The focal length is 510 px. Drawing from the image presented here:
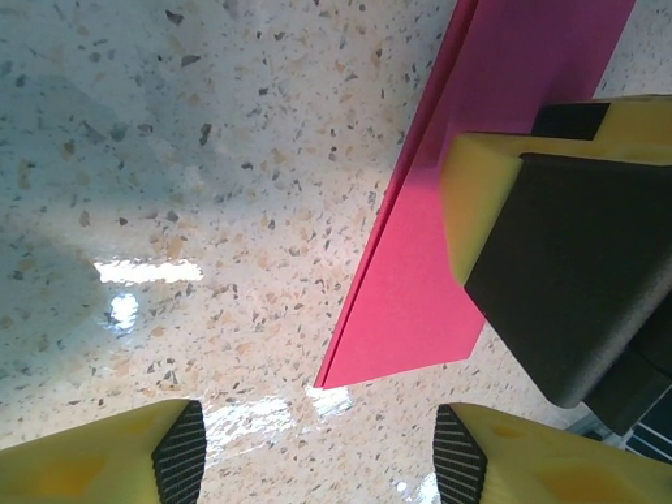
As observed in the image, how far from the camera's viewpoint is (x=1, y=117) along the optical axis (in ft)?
0.24

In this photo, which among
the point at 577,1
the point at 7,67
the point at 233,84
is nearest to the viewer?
the point at 7,67

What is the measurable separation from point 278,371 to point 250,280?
0.04m

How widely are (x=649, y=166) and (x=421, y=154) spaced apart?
0.206ft

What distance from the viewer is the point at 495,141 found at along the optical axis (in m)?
0.13

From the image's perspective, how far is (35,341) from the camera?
0.09 m

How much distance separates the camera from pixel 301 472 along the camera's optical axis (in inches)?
6.92

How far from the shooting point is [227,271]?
116 mm

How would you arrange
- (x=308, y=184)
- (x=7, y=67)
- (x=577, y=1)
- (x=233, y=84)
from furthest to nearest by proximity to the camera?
(x=577, y=1)
(x=308, y=184)
(x=233, y=84)
(x=7, y=67)

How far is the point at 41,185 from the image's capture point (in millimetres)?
82

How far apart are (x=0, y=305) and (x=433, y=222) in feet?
0.40

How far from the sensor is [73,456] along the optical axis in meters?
0.07

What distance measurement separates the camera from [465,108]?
150 mm

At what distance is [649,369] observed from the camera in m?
0.11

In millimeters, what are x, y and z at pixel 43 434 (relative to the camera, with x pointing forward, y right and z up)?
(102, -60, -38)

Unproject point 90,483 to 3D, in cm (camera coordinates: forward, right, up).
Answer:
(6.1, -3.0, -2.9)

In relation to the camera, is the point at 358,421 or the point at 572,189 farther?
the point at 358,421

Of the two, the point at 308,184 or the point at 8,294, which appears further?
the point at 308,184

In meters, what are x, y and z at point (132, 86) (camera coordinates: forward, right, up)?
(0.085, -0.035, 0.029)

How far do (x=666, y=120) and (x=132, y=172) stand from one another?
0.16m

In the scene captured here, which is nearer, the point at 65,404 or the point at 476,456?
the point at 476,456
